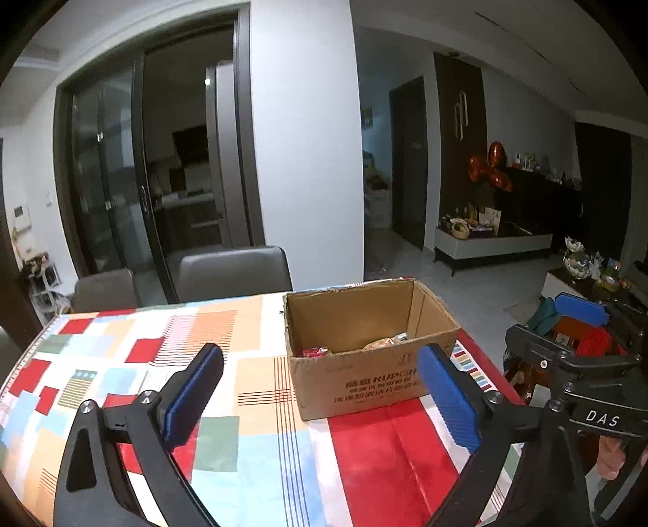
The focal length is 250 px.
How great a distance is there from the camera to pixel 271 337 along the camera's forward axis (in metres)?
0.54

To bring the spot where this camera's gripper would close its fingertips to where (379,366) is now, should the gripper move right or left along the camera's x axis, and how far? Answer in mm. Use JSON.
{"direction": "right", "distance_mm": 75}

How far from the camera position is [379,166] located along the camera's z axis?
3.75 metres

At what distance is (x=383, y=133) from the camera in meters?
3.33

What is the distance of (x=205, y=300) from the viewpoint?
739mm

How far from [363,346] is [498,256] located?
9.230 feet

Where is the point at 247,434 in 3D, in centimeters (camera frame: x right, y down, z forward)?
(-11.6, 24.8, 32.1)

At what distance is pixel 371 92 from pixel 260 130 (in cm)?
308.3

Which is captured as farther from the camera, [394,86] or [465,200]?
[394,86]

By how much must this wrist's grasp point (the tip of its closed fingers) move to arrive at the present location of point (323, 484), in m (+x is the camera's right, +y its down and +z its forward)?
(0.003, 0.244, 0.116)

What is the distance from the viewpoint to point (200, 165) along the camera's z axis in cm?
287.1

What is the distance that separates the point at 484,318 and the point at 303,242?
58.02 inches

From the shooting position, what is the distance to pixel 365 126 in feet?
12.50

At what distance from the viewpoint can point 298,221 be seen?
4.638 ft

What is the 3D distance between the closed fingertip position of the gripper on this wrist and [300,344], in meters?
0.33

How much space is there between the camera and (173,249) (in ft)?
10.56

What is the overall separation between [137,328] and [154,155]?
336.5 cm

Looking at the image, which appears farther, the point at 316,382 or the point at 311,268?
the point at 311,268

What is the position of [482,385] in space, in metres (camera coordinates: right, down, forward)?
(0.297, 0.203, 0.357)

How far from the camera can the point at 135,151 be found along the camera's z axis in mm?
1085

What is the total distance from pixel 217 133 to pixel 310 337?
1.47 m

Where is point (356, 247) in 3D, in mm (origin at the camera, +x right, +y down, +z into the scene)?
(223, -176, 1550)

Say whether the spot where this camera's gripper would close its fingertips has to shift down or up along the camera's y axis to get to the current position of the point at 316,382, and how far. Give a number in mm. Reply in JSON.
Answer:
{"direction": "down", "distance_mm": 100}

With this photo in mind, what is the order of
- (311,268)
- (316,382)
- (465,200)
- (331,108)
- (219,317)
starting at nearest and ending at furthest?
(316,382) < (219,317) < (331,108) < (311,268) < (465,200)

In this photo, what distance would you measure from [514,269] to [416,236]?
1.32 m

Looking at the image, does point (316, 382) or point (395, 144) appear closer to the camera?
point (316, 382)

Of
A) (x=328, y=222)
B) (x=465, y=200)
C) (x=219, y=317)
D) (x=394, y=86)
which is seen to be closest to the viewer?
(x=219, y=317)
